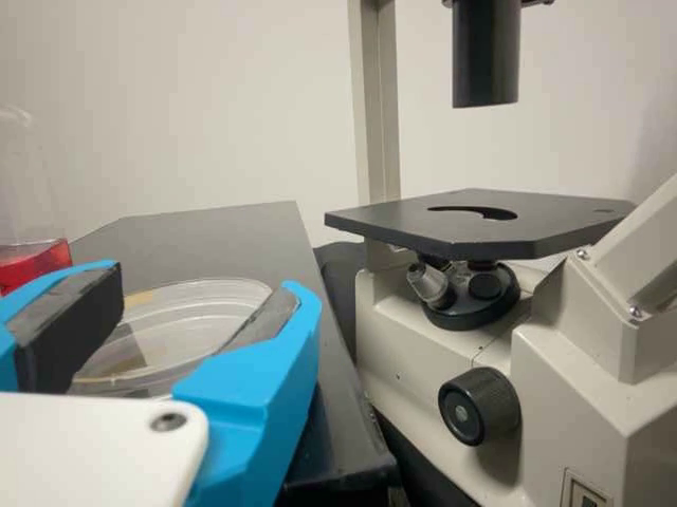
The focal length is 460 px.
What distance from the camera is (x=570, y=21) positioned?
0.568 metres

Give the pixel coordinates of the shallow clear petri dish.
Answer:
(123, 369)

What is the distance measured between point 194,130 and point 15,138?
0.643 m

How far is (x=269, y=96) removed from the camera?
0.845 metres

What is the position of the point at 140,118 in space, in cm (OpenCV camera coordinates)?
(-37.6, -25.3, 87.9)

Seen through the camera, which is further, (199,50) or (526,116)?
(199,50)

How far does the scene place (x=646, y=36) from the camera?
1.592 feet

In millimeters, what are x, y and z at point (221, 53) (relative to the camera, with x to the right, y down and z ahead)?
(-211, -359, 835)

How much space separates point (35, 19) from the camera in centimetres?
85.3

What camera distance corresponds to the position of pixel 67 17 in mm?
847

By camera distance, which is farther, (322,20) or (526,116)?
(322,20)

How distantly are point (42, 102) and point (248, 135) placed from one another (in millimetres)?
402

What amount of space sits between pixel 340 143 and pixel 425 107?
0.172 metres

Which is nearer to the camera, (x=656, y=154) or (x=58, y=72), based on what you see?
(x=656, y=154)

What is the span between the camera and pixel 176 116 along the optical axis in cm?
87.1

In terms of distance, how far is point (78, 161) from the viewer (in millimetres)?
913

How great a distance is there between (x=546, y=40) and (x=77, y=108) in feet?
2.676

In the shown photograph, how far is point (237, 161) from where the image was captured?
2.886ft
